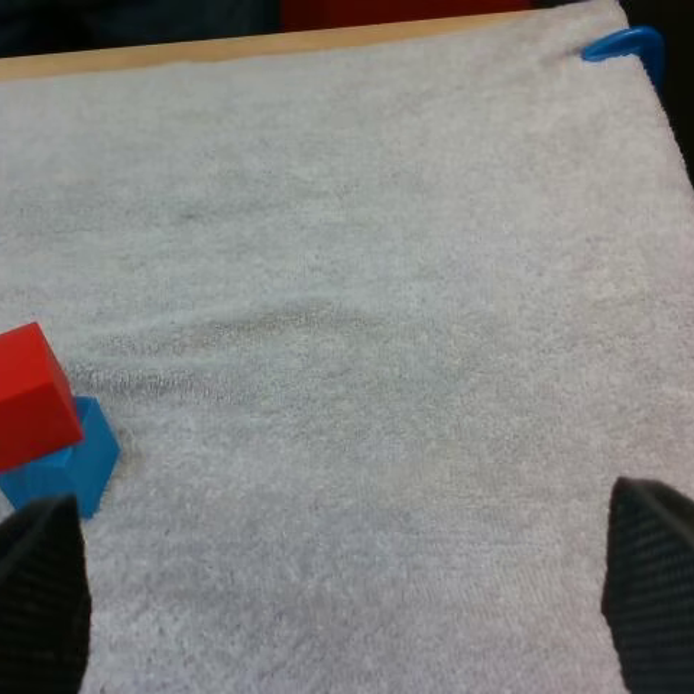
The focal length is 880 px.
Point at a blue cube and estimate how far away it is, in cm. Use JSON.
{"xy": [77, 470], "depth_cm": 37.8}
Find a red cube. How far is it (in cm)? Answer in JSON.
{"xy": [13, 401], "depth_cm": 34.6}
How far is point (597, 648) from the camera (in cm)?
32.3
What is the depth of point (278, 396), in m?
0.426
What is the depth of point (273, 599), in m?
0.353
